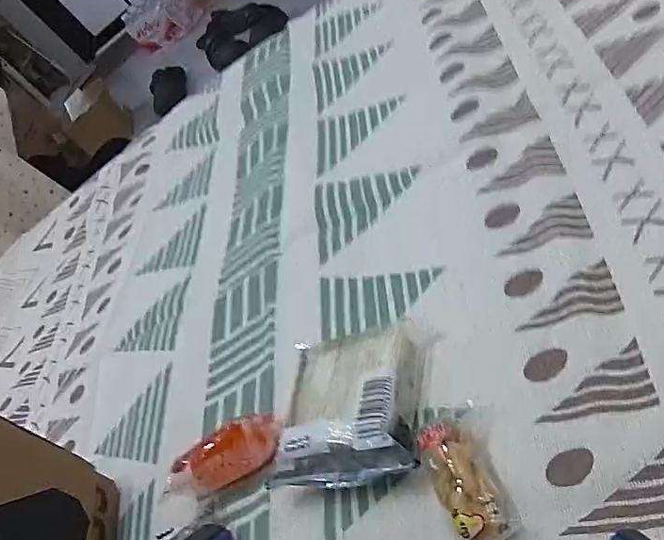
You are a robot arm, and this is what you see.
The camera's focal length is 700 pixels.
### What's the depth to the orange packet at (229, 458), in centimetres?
30.6 cm

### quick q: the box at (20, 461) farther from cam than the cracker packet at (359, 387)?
yes

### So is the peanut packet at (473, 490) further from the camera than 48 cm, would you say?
no

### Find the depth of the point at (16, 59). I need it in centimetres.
302.8 cm

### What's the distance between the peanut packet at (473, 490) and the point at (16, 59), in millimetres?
3395 mm

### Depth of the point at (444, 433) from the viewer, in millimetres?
243 mm

